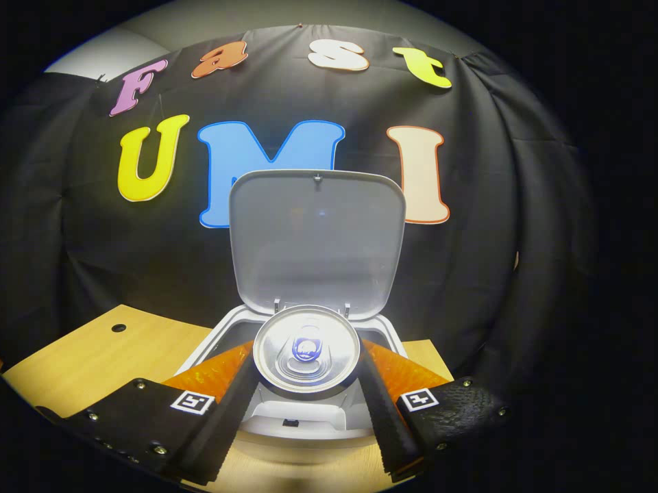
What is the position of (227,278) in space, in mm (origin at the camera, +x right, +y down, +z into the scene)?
(-263, 94, 519)

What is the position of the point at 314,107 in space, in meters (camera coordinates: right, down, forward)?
(-0.026, -0.394, 0.442)

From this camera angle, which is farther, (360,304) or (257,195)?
(360,304)

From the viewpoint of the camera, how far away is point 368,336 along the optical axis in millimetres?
268

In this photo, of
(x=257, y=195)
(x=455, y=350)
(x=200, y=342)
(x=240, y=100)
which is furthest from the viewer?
(x=455, y=350)

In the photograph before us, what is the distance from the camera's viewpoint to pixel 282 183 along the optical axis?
21.3 cm

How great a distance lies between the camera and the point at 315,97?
0.44 meters

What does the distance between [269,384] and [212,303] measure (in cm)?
53.4

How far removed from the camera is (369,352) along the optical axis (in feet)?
0.40

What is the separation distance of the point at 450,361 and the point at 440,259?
1.602ft

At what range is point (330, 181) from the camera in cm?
21.6

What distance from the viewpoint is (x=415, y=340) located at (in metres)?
0.60

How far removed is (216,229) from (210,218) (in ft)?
0.12

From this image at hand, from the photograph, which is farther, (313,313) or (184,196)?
(184,196)

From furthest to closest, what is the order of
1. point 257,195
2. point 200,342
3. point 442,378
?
point 200,342
point 257,195
point 442,378

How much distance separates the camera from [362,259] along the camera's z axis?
0.848 feet

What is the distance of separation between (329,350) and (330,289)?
6.27 inches

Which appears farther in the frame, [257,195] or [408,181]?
[408,181]

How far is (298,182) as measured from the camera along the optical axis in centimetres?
21.3

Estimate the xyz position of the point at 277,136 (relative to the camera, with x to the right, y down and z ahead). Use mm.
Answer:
(-115, -300, 451)

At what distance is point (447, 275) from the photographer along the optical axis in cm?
55.0

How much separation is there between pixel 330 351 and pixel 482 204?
2.053 feet

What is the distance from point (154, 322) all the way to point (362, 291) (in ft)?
2.23
